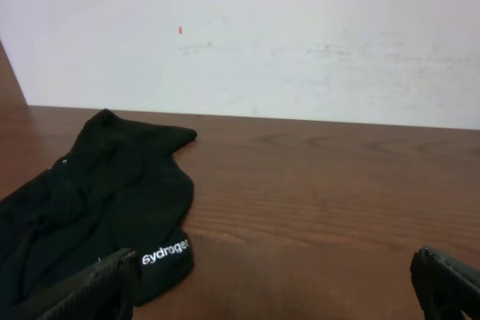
(1) I need the distance from the fingertips to the garment located at (104, 204). In mm, please. Use a full sentence.
Solution: Measured from the fingertips, the garment located at (104, 204) is 309 mm away.
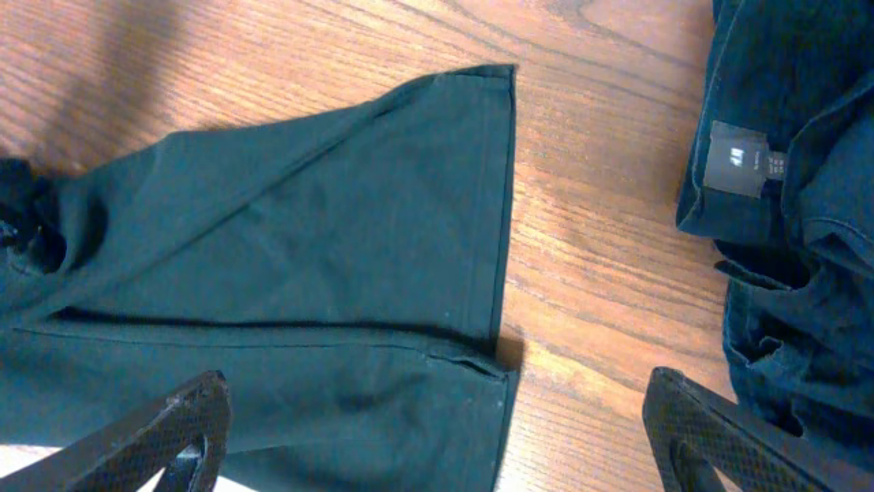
(2) I need the distance from the fingertips to the garment located at (283, 250). In mm, please. Use a full sentence.
Solution: Measured from the fingertips, the garment located at (283, 250) is 240 mm away.
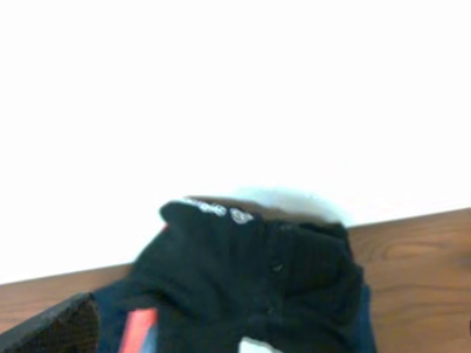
(3) I need the distance from the fingertips to the garment located at (240, 276). In mm, please. Use a full sentence.
Solution: Measured from the fingertips, the garment located at (240, 276) is 279 mm away.
